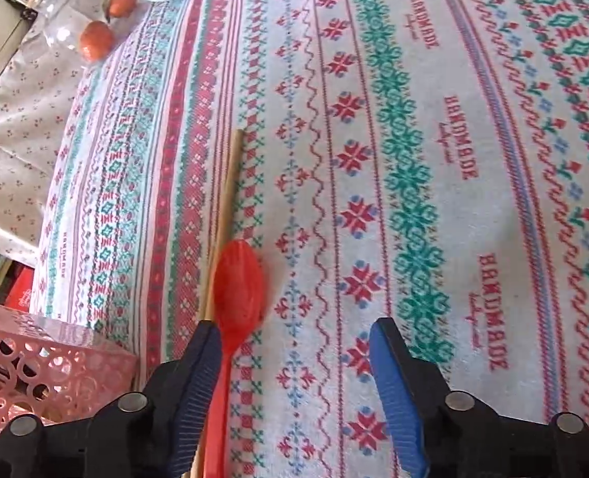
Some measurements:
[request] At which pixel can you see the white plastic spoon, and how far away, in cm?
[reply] This image doesn't seem to have a white plastic spoon in it.
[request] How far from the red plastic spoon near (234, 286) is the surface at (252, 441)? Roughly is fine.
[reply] 7 cm
